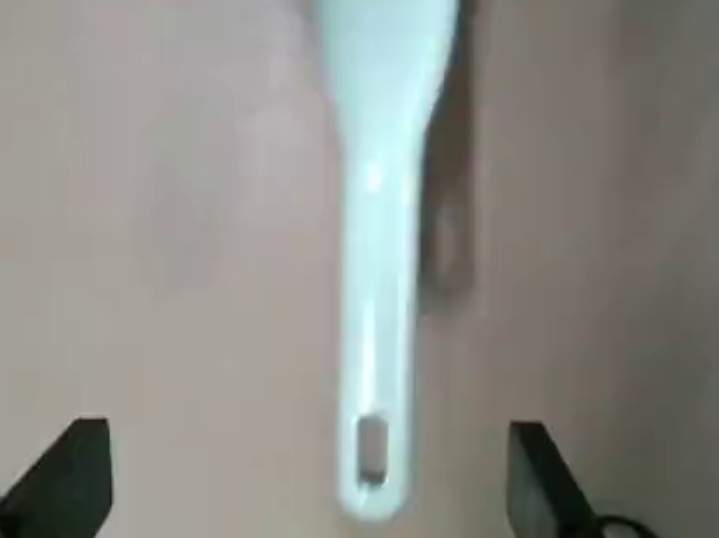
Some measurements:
How much approach distance remains between the fingertips and the brush at (382, 115)?
Answer:
about 1.9 inches
Estimate the sideways and vertical offset of the brush at (382, 115) from the gripper's line of sight.
Answer:
right 0.7 inches; up 2.9 inches
